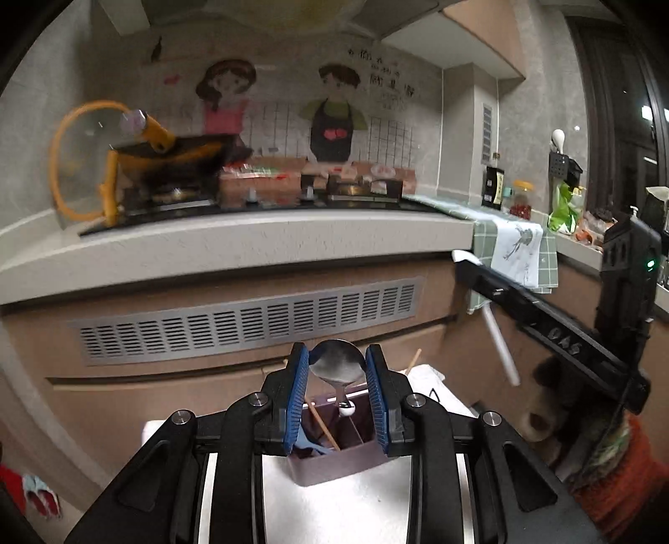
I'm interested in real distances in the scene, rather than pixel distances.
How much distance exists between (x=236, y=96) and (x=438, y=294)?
818mm

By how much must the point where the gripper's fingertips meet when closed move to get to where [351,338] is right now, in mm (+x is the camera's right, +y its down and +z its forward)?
(27, 58, 294)

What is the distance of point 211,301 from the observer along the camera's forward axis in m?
0.30

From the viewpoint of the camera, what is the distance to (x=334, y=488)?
0.924 ft

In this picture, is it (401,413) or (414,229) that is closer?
(401,413)

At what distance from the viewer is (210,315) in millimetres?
308

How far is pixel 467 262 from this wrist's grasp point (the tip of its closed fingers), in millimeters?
114

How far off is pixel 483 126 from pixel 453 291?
0.85 m

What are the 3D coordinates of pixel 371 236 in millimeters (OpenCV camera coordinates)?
(47, -62, 335)

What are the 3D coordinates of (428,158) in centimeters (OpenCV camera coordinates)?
(41.5, -55.2, 99.5)

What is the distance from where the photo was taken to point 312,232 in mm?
299

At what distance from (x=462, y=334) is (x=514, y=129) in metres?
0.95

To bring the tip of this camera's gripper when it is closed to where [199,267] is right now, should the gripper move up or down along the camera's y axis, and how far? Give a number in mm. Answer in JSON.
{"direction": "up", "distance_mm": 52}

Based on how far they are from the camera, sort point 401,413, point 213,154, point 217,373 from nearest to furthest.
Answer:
point 401,413 < point 217,373 < point 213,154

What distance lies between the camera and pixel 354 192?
59.0 centimetres

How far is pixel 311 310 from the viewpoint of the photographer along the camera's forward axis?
1.215 ft

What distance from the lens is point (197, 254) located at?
9.91 inches

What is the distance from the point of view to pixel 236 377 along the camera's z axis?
1.200ft

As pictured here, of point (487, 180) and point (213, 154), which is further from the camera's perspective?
point (487, 180)

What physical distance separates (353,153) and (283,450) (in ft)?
3.14

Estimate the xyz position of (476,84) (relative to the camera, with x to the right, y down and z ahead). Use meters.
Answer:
(0.593, -0.837, 0.718)

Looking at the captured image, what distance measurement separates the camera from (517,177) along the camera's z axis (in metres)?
0.84

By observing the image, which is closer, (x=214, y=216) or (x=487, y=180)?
(x=214, y=216)

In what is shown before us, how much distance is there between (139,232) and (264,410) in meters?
0.26

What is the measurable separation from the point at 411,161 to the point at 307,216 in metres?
0.88

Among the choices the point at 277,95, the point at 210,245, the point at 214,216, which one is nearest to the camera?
the point at 210,245

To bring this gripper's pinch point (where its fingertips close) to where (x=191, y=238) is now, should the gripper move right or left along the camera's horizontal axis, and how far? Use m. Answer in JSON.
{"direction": "left", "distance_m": 0.154}
